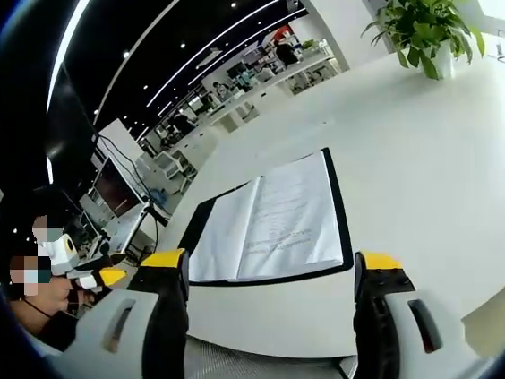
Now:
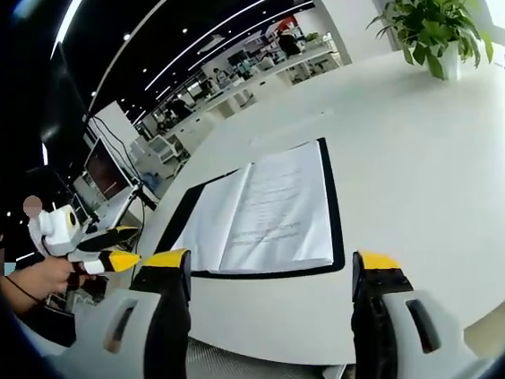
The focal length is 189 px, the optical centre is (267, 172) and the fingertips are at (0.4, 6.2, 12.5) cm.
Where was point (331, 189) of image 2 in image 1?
[337, 196]
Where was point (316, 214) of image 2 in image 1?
[325, 220]
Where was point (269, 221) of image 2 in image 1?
[282, 230]
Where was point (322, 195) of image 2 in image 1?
[329, 202]
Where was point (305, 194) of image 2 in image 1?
[313, 203]
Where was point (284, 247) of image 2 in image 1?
[297, 253]
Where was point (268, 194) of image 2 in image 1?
[278, 205]
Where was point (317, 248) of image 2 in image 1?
[328, 251]
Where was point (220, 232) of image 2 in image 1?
[235, 243]
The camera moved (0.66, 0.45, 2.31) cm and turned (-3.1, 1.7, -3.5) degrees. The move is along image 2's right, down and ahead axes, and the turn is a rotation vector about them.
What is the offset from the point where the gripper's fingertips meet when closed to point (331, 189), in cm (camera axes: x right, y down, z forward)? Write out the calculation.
In image 1: (337, 196)
Lens distortion: small
Corrected for the turn = (337, 196) rotated by (3.1, -1.7, 3.5) degrees = (329, 189)
Parallax in x = 329 - 331 = -2 px, too small to triangulate
Depth by eye ≈ 30.3 cm
Right of the camera ≈ 10.8 cm
Down from the camera ≈ 2.8 cm
Offset = (right, down, depth) - fingertips = (10.8, 2.8, 30.3) - (0.4, 6.2, 12.5) = (10.4, -3.4, 17.8) cm
Would closing now pinch that exact spot? no
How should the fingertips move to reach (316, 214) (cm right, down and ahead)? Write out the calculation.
In image 1: (325, 220)
Lens distortion: small
Corrected for the turn = (325, 220) rotated by (3.1, -1.7, 3.5) degrees = (316, 212)
Parallax in y = 212 - 214 = -2 px, too small to triangulate
Depth by eye ≈ 26.8 cm
Right of the camera ≈ 7.3 cm
Down from the camera ≈ 6.2 cm
Offset = (right, down, depth) - fingertips = (7.3, 6.2, 26.8) - (0.4, 6.2, 12.5) = (6.9, 0.0, 14.3) cm
Would closing now pinch that exact spot? no
